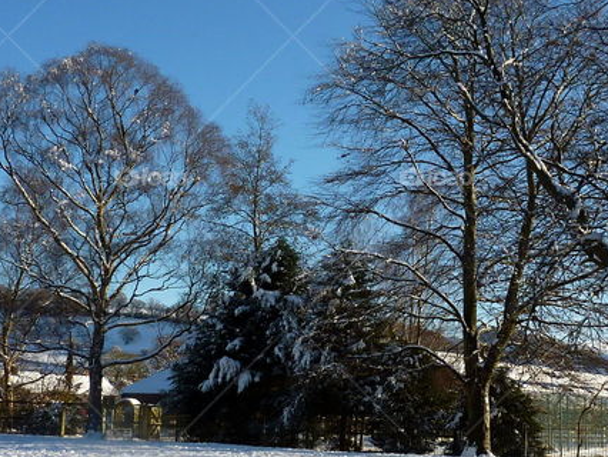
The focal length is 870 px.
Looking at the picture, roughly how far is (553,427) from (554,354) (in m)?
10.3

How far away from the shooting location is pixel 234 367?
1032 inches

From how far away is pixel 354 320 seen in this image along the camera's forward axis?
20990 millimetres

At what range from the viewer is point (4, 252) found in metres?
31.0

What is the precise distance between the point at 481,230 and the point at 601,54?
505cm

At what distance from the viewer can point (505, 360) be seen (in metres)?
20.6

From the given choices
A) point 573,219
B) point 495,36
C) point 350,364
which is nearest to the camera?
point 573,219

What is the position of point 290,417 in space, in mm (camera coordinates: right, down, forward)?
(-367, 5475, 25265)

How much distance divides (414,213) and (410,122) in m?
2.18

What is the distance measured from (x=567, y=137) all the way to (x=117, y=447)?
11.5 meters

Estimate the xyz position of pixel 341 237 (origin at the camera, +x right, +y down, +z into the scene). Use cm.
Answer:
(95, 24, 2147)

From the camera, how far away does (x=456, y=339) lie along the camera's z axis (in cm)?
2342

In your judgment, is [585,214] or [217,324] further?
[217,324]

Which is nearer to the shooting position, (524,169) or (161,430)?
(524,169)

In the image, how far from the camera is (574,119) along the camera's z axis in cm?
1849

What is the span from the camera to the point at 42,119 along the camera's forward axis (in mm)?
24951

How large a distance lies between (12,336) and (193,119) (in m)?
19.2

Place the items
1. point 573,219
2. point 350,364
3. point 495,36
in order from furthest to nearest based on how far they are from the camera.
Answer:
point 350,364
point 495,36
point 573,219

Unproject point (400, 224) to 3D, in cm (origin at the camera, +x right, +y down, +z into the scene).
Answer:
(221, -8, 1979)

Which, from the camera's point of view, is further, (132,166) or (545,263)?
(132,166)

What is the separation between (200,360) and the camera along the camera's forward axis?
27.5 m

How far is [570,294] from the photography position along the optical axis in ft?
56.9

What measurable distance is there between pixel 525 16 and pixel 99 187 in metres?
13.4
